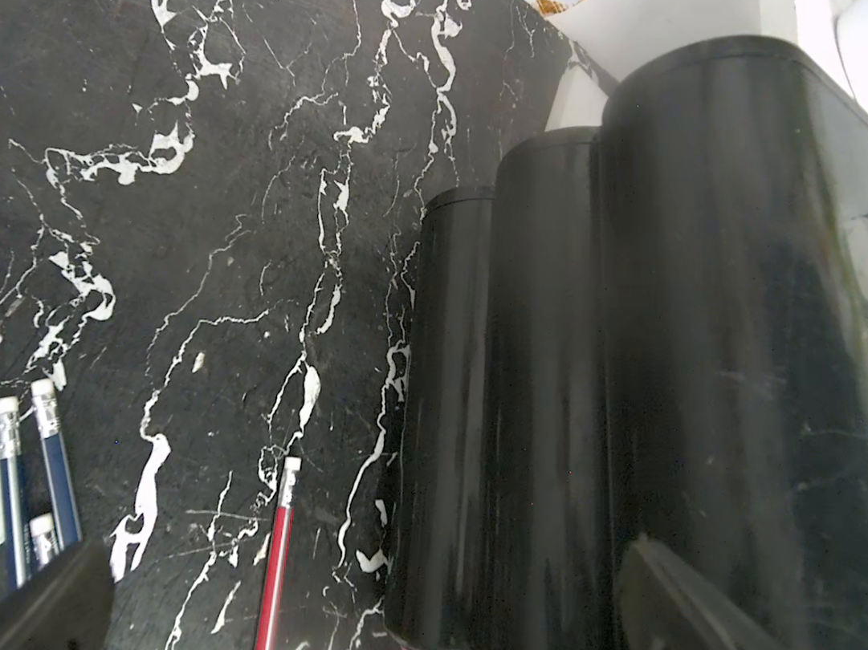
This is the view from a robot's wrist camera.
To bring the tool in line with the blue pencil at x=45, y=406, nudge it left.
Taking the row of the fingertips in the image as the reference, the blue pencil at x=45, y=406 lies above it.
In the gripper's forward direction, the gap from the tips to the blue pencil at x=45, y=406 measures 9.2 centimetres.
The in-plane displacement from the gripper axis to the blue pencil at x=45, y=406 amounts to 11.8 centimetres left and 4.3 centimetres down.
